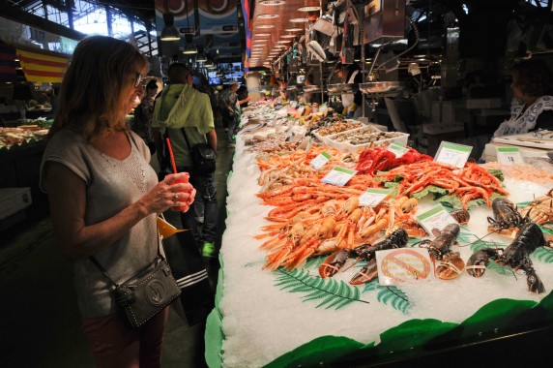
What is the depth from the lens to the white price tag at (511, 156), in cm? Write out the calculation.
Edge pixels: (496, 157), (522, 157)
True size across the line of sight ~ 18.9 cm
Size in the image = 522 - 496 = 26 px
Focal length ~ 400 px
Depth = focal length * true size / size in the image = 400 * 18.9 / 26 = 290.8 cm
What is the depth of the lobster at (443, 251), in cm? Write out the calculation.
Edge pixels: (450, 223), (450, 279)
True size across the line of sight ~ 23.0 cm
Size in the image = 279 - 223 = 56 px
Depth = focal length * true size / size in the image = 400 * 23.0 / 56 = 164.3 cm
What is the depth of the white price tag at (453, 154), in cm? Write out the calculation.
Edge pixels: (437, 149), (468, 158)
True size across the line of sight ~ 22.1 cm
Size in the image = sqrt((468 - 437)**2 + (158 - 149)**2) = 32 px
Depth = focal length * true size / size in the image = 400 * 22.1 / 32 = 276.2 cm
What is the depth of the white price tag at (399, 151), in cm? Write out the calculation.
Edge pixels: (390, 143), (403, 155)
True size across the line of sight ~ 13.7 cm
Size in the image = sqrt((403 - 390)**2 + (155 - 143)**2) = 18 px
Depth = focal length * true size / size in the image = 400 * 13.7 / 18 = 304.4 cm
